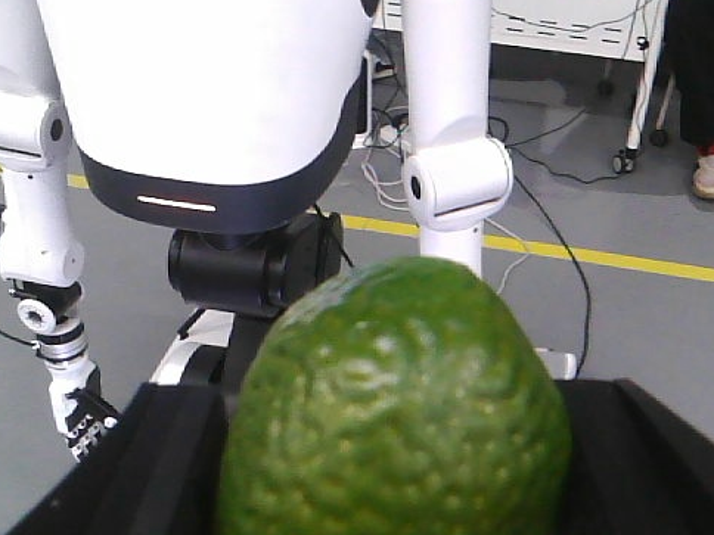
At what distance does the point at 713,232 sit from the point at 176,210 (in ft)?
6.08

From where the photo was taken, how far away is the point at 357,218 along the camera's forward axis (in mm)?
2180

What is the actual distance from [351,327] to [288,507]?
0.02 meters

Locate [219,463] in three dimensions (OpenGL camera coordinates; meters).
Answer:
(-0.019, -0.027, -0.103)

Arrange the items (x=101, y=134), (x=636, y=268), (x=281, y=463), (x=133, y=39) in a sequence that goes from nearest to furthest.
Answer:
(x=281, y=463) < (x=133, y=39) < (x=101, y=134) < (x=636, y=268)

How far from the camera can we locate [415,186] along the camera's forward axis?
2.325 ft

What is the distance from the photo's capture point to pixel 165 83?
2.047 feet

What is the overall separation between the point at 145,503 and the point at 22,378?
70.01 inches

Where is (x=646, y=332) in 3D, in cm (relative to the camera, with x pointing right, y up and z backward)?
(70.9, -15.9, -177.7)

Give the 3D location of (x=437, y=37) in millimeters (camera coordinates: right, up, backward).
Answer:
(70, 202, -631)

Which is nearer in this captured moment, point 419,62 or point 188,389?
point 188,389

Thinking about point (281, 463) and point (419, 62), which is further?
point (419, 62)

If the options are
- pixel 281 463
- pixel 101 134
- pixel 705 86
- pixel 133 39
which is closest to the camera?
pixel 281 463

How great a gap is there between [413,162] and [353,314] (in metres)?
0.61

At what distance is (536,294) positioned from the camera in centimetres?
189.3

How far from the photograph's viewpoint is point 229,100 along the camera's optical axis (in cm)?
62.7

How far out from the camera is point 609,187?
2298mm

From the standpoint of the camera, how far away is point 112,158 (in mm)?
687

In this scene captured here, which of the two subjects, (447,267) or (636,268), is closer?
(447,267)

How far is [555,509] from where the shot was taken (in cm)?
9.9

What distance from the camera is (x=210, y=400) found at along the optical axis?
0.11m

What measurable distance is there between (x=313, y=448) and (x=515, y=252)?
2001 mm

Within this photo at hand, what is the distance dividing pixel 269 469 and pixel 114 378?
1.70 m
